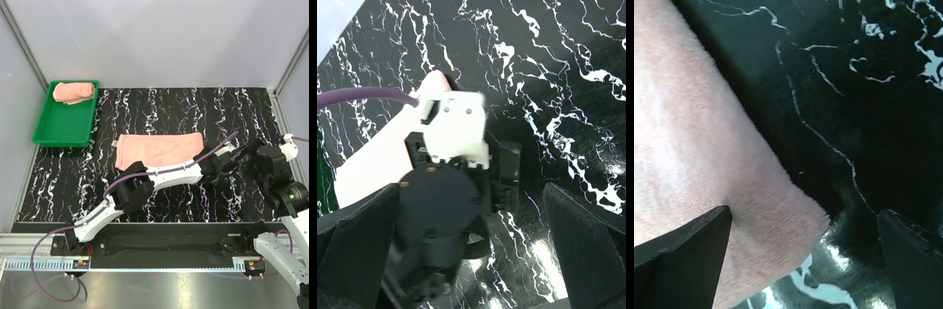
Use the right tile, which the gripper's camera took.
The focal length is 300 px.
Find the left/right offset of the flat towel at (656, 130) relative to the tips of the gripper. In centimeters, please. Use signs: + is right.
-8
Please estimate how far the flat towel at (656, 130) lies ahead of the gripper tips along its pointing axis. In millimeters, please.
39
